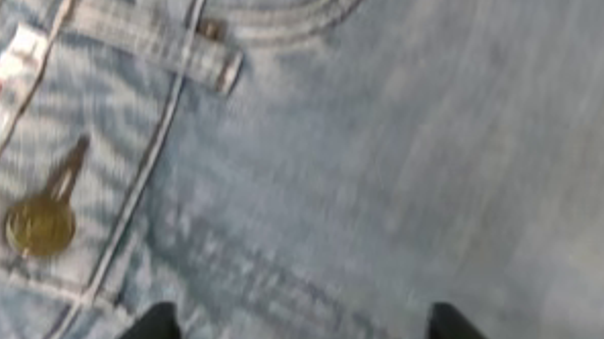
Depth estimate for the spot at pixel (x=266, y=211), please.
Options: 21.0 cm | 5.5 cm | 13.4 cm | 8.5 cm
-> 21.0 cm
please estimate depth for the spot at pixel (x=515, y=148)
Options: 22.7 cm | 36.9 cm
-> 22.7 cm
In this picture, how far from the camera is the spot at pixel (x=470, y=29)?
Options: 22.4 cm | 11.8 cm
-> 22.4 cm
